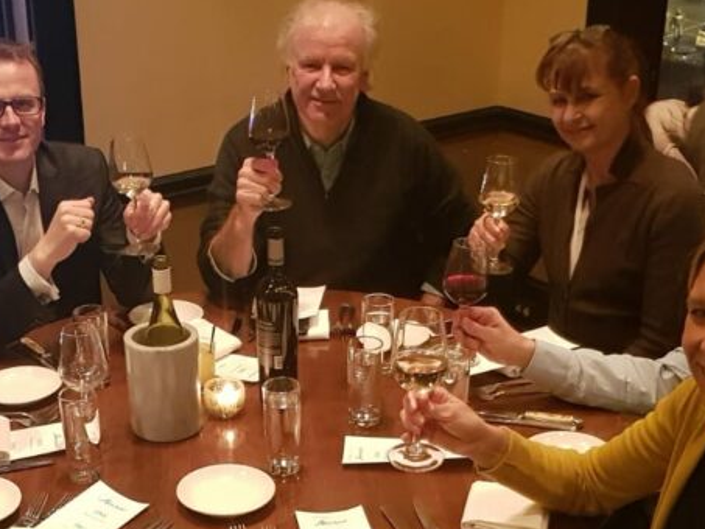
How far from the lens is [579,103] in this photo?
245cm

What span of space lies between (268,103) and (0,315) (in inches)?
35.6

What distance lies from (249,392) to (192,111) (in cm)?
185

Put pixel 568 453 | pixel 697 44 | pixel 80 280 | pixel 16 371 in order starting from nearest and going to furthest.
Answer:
1. pixel 568 453
2. pixel 16 371
3. pixel 80 280
4. pixel 697 44

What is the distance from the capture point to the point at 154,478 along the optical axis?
1.82 m

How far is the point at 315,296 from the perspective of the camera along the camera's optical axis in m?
2.55

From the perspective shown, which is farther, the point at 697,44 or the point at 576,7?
the point at 697,44

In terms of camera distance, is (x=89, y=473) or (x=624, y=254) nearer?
(x=89, y=473)

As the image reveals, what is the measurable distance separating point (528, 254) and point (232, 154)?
2.65 feet

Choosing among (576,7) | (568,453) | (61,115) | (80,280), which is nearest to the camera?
(568,453)

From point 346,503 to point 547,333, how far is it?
764 millimetres

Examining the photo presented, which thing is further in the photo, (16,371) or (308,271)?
(308,271)

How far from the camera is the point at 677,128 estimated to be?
363 centimetres

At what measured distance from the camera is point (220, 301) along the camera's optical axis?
260 centimetres

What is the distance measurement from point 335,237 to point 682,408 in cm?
132

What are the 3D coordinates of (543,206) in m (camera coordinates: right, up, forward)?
(0.46, 0.14, 2.70)

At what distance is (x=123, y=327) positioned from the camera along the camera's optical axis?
2.43 m

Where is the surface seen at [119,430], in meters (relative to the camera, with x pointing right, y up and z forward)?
(-0.43, -0.30, 1.97)

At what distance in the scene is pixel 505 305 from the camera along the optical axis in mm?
2878

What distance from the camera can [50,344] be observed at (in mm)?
2326

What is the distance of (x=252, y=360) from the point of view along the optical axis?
7.41 feet

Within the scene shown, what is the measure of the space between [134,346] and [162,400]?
0.11 metres

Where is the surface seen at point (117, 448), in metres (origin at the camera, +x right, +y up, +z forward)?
(-0.42, -0.33, 1.91)
